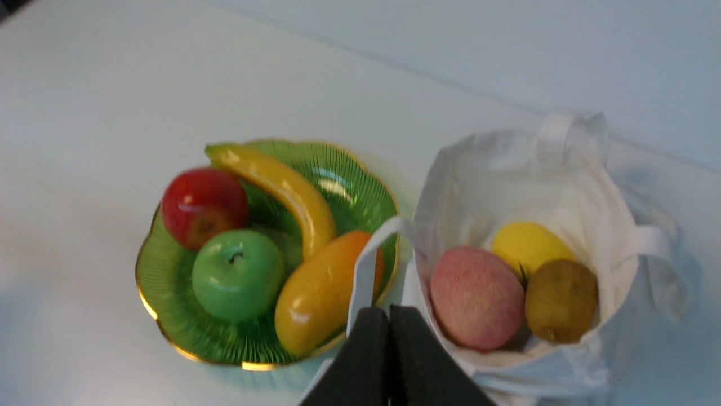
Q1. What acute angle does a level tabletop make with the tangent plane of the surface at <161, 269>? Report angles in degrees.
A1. 38

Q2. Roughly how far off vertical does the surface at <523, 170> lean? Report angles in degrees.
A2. 1

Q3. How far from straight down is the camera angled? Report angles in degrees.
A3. 38

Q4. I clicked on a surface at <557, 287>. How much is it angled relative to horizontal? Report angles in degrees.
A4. 30

